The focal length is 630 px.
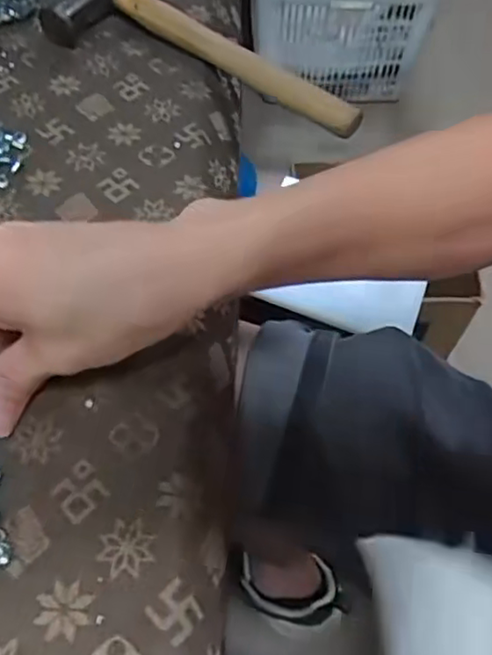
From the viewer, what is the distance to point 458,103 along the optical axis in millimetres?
1622

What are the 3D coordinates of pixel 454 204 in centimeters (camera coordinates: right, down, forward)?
(10.6, -6.3, 31.0)

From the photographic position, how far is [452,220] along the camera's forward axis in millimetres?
315

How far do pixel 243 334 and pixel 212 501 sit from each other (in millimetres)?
187

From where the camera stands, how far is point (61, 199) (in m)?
0.386

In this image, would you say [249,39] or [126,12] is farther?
[249,39]

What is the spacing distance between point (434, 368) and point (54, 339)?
0.310 m

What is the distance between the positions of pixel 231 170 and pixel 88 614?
0.280 m

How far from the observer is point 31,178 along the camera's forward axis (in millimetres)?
395

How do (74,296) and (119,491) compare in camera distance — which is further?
(119,491)

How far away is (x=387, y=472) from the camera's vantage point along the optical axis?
46.5cm

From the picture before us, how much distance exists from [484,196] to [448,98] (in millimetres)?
1439

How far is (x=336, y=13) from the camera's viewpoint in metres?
1.245

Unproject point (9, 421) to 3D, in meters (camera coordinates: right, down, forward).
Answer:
(-0.112, 0.044, 0.311)

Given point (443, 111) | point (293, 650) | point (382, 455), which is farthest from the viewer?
point (443, 111)

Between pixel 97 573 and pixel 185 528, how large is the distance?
0.135 feet

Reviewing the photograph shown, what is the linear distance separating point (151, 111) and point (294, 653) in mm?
807

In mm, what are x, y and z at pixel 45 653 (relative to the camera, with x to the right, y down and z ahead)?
(-80, 129, 274)

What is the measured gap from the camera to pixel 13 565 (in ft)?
0.952

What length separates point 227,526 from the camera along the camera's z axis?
1.029 ft

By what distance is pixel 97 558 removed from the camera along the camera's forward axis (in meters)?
0.291

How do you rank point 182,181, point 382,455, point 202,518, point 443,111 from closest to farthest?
point 202,518 < point 182,181 < point 382,455 < point 443,111

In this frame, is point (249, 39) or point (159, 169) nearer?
point (159, 169)
